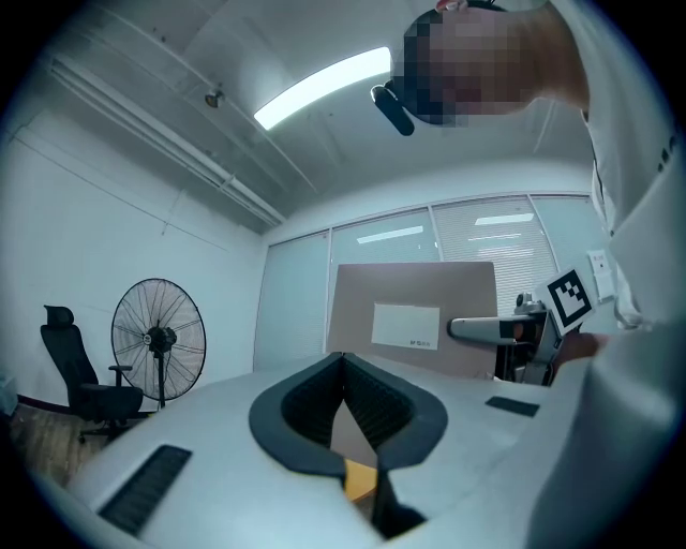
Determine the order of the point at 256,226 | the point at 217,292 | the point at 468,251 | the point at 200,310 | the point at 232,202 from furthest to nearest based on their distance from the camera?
the point at 256,226
the point at 232,202
the point at 217,292
the point at 200,310
the point at 468,251

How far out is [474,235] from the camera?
1226mm

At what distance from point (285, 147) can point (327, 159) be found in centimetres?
66.6

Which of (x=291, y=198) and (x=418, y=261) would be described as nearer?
(x=418, y=261)

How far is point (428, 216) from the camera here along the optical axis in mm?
1456

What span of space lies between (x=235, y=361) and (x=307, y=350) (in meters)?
1.033

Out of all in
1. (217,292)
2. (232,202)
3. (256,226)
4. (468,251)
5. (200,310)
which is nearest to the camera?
(468,251)

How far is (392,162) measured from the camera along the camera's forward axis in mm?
1849

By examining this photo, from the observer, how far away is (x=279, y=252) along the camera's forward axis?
7.193 feet

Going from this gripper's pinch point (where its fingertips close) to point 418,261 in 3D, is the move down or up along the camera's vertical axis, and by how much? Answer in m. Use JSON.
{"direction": "up", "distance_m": 0.161}

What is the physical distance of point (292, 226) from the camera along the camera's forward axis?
87.51 inches

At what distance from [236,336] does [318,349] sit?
115.9 cm

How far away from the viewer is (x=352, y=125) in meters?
1.758

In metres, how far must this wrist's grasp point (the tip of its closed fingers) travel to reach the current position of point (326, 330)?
1.518

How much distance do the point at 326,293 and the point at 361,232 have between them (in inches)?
29.72

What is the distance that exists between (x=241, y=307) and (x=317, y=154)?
2.484 metres

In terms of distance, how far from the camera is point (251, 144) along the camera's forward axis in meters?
1.734

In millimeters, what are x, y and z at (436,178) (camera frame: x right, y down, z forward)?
(1049, -1070, 1532)

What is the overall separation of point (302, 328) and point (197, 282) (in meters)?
1.347

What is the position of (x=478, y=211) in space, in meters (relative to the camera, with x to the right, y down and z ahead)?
(1.309, -0.597, 1.253)

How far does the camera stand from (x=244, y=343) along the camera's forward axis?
6.035 feet

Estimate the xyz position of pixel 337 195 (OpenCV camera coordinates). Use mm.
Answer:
(-91, -1038, 2047)

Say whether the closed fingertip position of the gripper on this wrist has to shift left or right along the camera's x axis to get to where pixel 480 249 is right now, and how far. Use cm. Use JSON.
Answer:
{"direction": "right", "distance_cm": 119.5}

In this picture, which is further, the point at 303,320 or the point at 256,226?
the point at 256,226

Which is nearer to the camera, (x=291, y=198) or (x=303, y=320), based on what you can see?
(x=303, y=320)

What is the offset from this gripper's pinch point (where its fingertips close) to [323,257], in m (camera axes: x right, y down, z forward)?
(-0.243, -0.226, 1.711)

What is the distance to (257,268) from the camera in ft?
7.452
